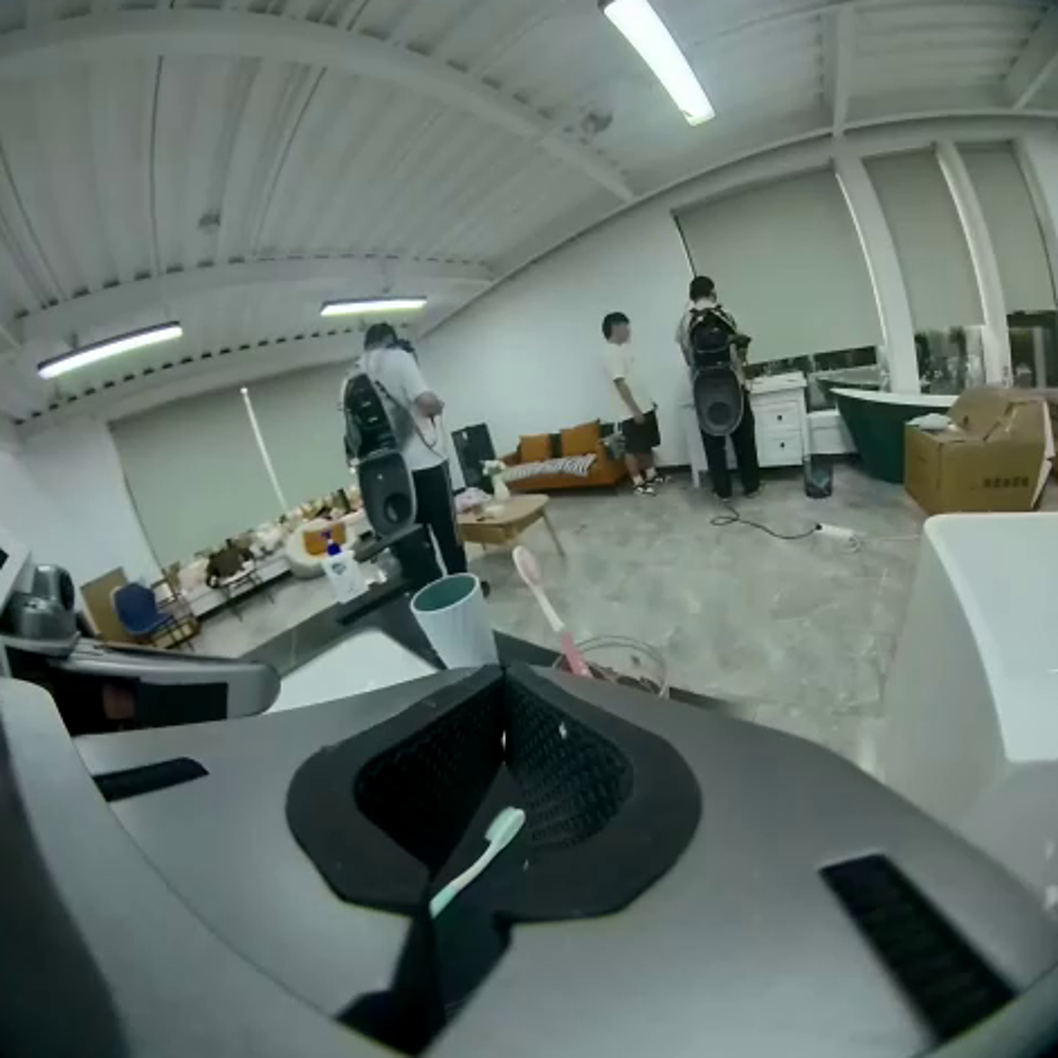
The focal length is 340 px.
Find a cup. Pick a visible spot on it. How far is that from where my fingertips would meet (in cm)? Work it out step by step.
Where the fingertips would meet: pixel (485, 663), depth ~ 10.7 cm
Cup: pixel (452, 612), depth ~ 33.0 cm
Forward = object depth - fingertip depth = 33.0 - 10.7 = 22.3 cm
Right of the fingertips ~ -4.8 cm
Down from the fingertips ~ 5.5 cm
Straight-line distance = sqrt(forward**2 + right**2 + down**2) = sqrt(22.3**2 + (-4.8)**2 + 5.5**2) = 23.5 cm
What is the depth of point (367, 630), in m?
0.595
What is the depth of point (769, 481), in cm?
235.9
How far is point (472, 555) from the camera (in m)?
2.827
